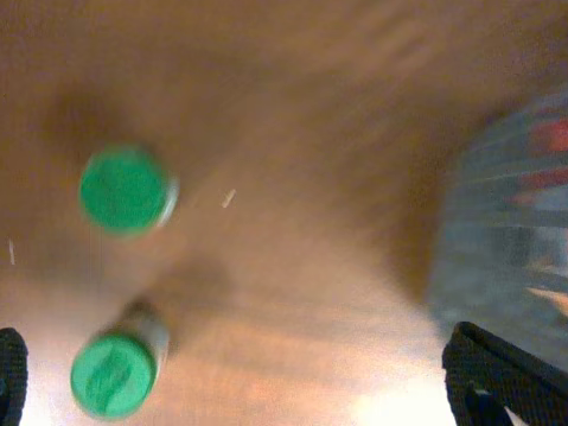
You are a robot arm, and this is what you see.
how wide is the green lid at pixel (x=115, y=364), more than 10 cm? Nope
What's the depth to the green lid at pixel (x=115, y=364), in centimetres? ~31.4 cm
